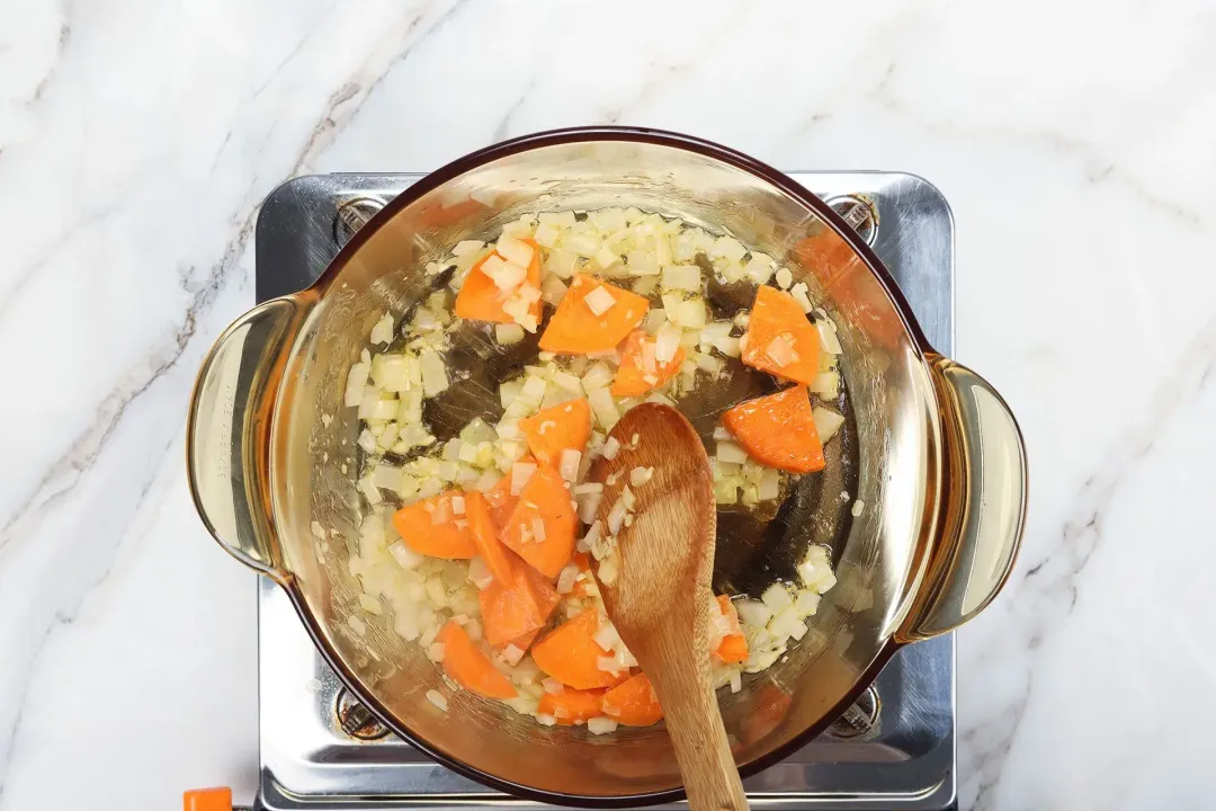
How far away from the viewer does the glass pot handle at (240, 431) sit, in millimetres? Looks like 404 mm.
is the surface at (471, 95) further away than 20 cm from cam yes
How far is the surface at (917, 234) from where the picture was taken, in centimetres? Around 47.6 cm.
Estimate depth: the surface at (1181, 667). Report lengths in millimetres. Around 513 mm.
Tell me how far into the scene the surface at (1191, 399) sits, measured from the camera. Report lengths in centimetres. That's 51.4 cm.
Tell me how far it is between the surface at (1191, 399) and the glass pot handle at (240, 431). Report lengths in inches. Around 15.2 in.
